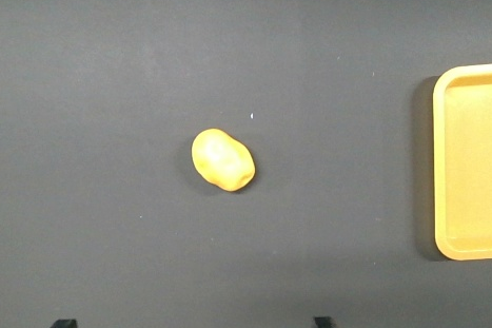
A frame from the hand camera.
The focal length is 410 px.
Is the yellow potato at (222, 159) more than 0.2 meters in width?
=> Nope
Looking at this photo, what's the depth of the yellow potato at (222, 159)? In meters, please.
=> About 0.535 meters
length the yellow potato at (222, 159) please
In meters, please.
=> About 0.092 meters
